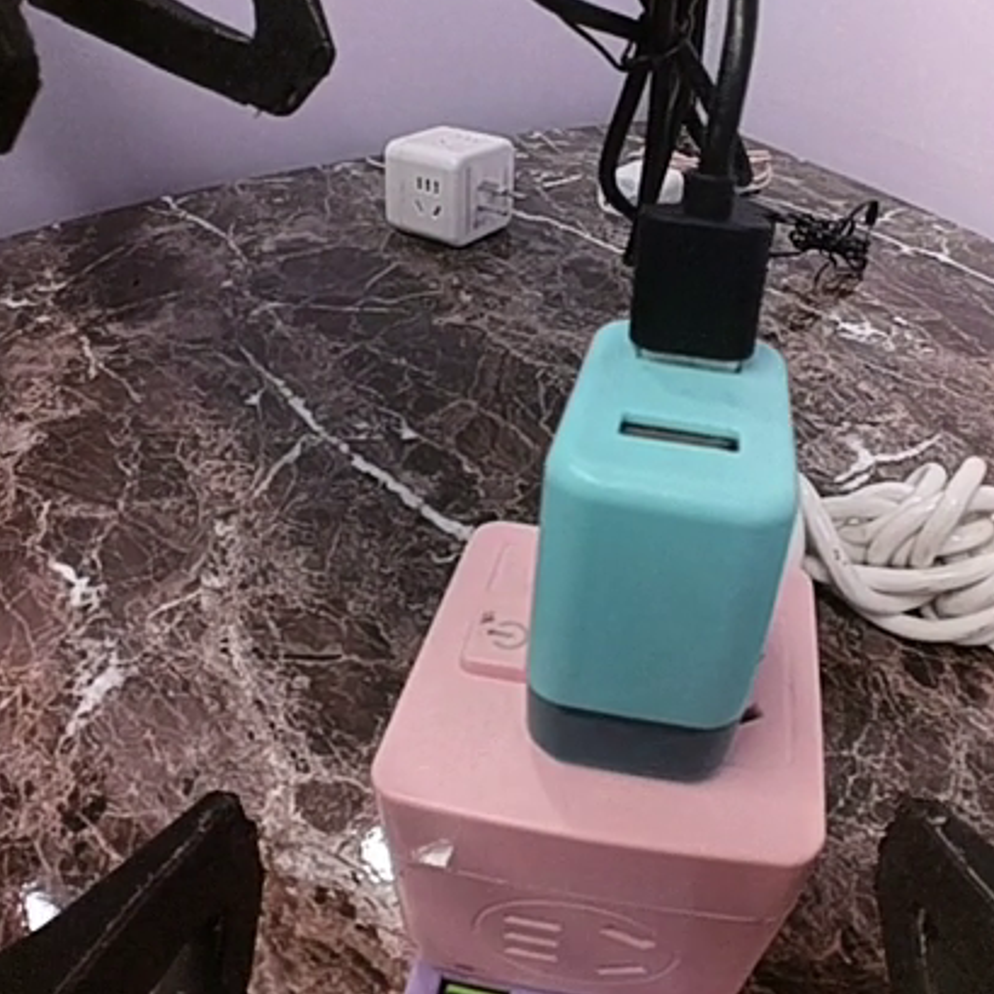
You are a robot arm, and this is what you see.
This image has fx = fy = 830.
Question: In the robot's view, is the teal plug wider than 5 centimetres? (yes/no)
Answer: no

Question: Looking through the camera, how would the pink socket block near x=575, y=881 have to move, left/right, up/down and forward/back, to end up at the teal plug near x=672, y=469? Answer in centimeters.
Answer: 0.9 centimetres right, then 5.5 centimetres up, then 1.8 centimetres back

